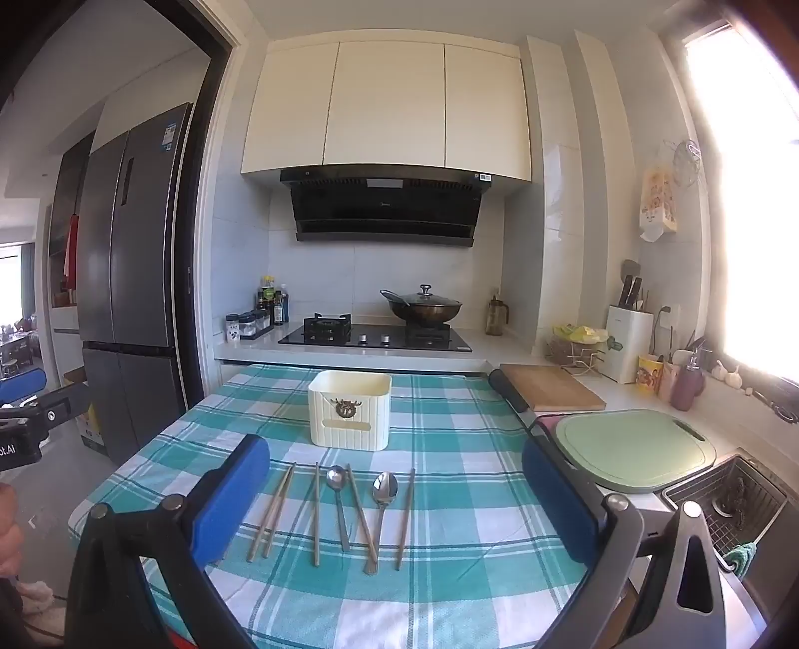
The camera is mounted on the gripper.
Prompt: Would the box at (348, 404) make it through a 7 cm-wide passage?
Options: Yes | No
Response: No

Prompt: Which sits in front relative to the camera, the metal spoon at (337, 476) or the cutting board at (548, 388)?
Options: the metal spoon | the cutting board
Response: the metal spoon

